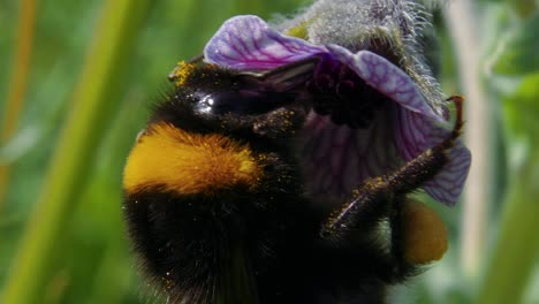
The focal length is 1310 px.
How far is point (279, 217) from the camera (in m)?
0.058
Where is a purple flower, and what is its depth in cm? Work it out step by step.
Pixel: (372, 134)
Endpoints: (222, 25), (462, 182)
Apparent size = √((462 - 222)² + (182 - 25)²) = 287 px
Actual size ≈ 1.3 cm
Distance = focal length · actual size / apparent size = 1310 · 1.3 / 287 = 5.9 cm
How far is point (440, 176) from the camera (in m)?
0.060
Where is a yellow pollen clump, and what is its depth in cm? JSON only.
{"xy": [423, 234], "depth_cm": 6.1}
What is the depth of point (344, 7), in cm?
6.2
